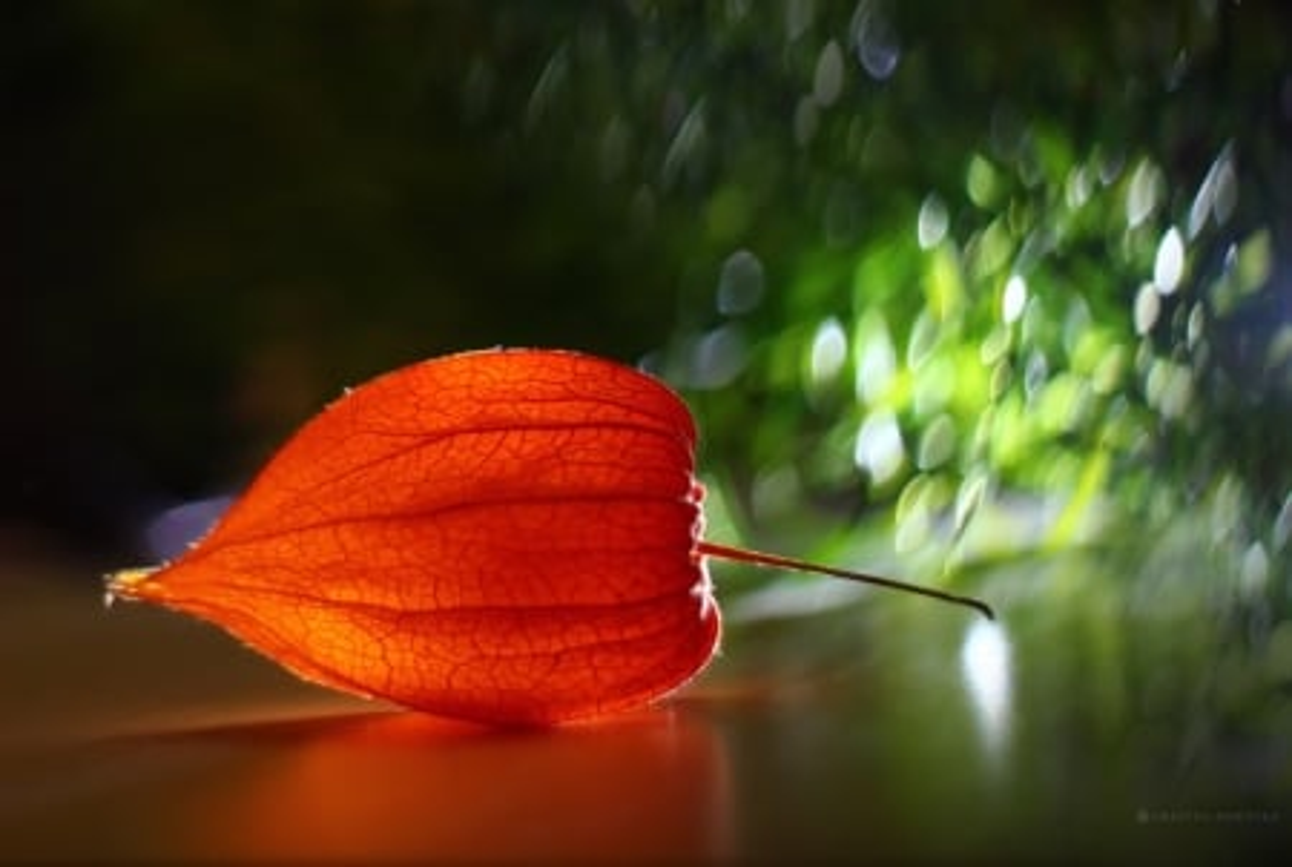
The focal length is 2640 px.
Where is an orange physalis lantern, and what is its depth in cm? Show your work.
Pixel: (472, 541)
Opposite edges: (110, 584), (971, 601)
Size in the image = √((971 − 110)² + (601 − 584)²) = 861 px
Real size ≈ 7.6 cm
Distance = focal length × real size ÷ size in the image = 2640 × 7.6 ÷ 861 = 23.3 cm
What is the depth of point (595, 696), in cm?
23.4
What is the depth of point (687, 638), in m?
0.23
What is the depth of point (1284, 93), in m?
0.28
